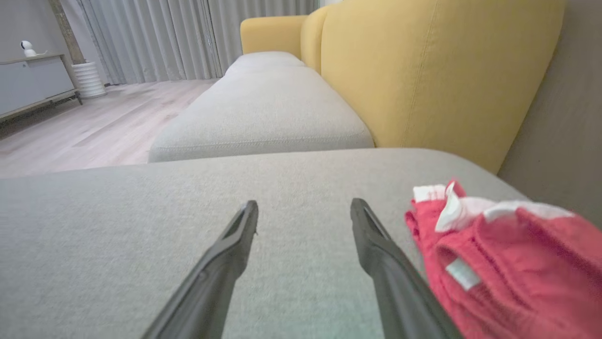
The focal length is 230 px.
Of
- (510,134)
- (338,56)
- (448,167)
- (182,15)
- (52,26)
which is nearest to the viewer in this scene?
(448,167)

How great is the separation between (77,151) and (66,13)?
2.38 m

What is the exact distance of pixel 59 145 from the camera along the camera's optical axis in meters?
1.42

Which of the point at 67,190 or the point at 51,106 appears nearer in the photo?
the point at 67,190

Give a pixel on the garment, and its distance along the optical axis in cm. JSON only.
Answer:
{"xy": [508, 263], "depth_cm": 13.3}

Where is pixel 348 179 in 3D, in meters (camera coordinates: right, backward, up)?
(0.060, -0.298, 0.011)

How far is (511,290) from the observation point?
11.8 centimetres

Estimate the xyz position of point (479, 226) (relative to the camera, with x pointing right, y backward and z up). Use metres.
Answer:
(0.116, -0.149, -0.025)

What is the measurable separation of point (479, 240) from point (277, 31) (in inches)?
107.75

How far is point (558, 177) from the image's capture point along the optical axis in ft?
1.50

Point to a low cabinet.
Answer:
(33, 80)

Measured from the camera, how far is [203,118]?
0.59 metres

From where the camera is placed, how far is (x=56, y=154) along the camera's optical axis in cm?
130.2

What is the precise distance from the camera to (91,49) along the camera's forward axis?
2751 mm

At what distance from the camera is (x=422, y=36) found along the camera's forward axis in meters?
0.42

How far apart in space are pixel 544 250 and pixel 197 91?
298.2cm

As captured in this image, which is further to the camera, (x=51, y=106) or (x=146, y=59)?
(x=146, y=59)

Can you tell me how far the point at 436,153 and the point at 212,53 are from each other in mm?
3507

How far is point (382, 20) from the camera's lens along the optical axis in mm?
538
